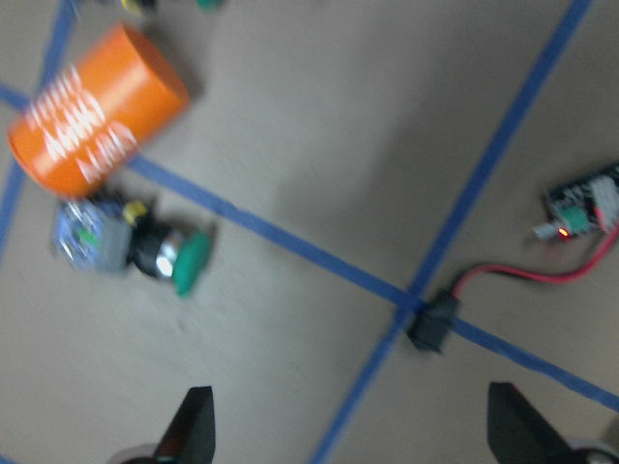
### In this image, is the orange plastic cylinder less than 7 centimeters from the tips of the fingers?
No.

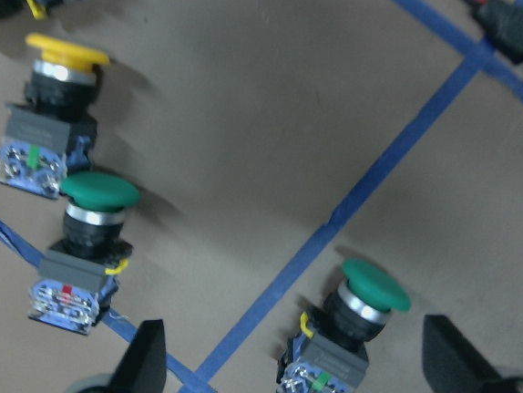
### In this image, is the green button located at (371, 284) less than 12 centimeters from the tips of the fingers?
Yes.

